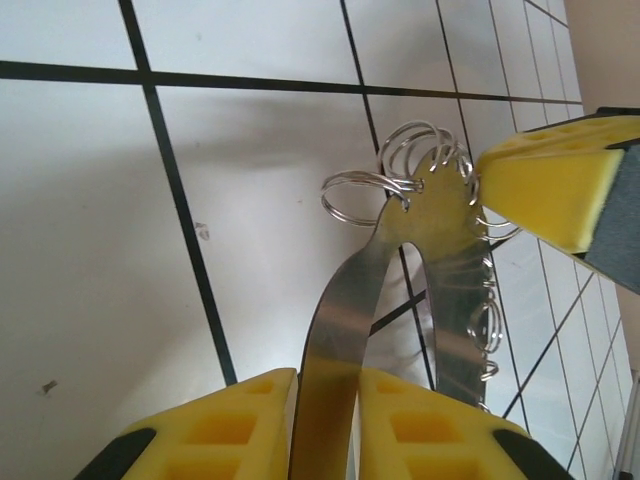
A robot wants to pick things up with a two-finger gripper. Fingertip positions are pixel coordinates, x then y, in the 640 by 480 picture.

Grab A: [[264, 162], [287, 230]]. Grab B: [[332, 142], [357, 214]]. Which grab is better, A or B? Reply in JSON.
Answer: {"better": "B", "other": "misses"}

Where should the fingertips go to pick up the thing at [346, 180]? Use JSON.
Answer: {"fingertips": [[324, 136], [358, 221]]}

